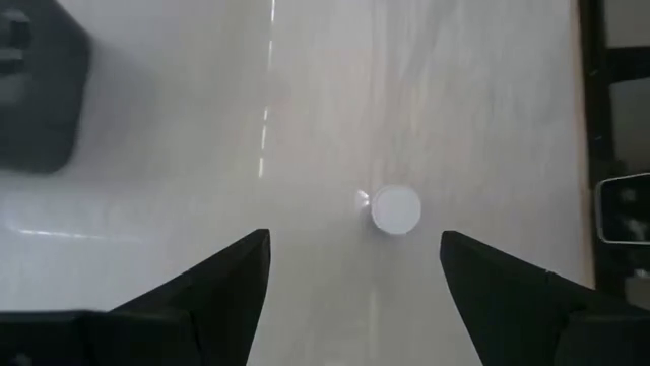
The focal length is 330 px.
how far is the hand from the white-capped bottle at the finger tips
(in metres)
About 0.086 m
